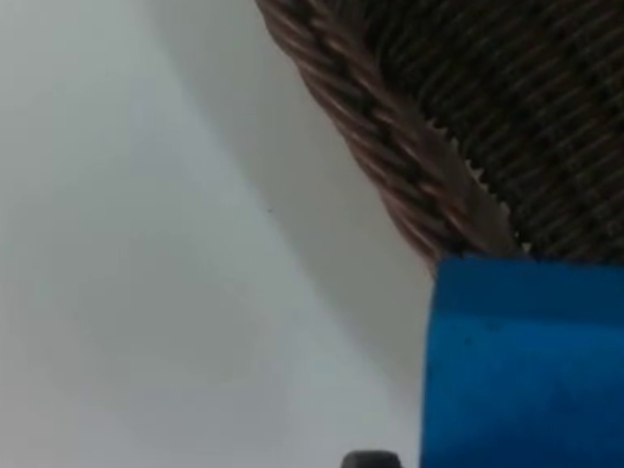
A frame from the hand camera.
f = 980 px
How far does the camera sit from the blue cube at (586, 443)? 0.104 m.
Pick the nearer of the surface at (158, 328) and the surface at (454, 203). The surface at (454, 203).
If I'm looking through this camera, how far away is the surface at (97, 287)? 0.305 m.
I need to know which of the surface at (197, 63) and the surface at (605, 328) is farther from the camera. The surface at (197, 63).
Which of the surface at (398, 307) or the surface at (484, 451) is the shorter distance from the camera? The surface at (484, 451).
